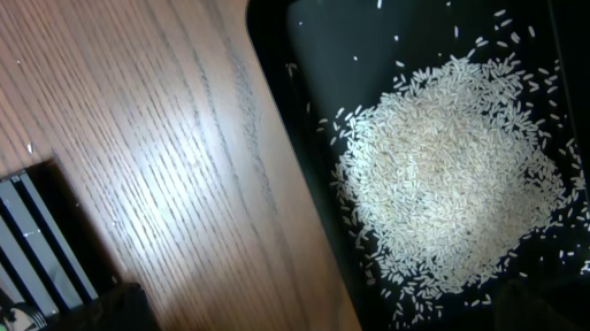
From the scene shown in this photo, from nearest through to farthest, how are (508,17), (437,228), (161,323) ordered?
1. (508,17)
2. (437,228)
3. (161,323)

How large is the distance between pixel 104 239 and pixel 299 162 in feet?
0.53

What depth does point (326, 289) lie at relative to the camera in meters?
0.28

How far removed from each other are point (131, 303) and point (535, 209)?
258 millimetres

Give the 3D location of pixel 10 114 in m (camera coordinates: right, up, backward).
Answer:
(-0.193, 0.035, -0.266)

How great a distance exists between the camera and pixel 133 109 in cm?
25.8

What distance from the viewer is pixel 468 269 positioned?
0.860ft

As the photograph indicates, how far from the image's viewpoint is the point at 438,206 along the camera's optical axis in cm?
25.2

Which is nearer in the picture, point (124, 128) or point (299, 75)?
point (299, 75)

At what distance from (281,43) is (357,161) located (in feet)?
0.30

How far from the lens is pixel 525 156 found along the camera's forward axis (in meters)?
0.24

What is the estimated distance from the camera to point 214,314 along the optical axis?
29.3 centimetres

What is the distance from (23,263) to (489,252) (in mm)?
330

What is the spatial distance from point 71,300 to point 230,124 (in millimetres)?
174

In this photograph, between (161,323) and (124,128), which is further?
(161,323)

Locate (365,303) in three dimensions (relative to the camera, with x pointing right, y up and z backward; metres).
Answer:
(0.053, -0.103, -0.274)

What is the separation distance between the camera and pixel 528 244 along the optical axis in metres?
0.25

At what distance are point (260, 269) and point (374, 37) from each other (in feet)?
0.59

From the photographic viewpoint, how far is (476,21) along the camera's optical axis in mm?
222

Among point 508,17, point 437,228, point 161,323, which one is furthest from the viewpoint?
point 161,323

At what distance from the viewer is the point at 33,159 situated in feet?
0.90

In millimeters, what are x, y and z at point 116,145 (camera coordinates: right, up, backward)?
(-122, 14, -266)

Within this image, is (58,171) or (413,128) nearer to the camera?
(413,128)
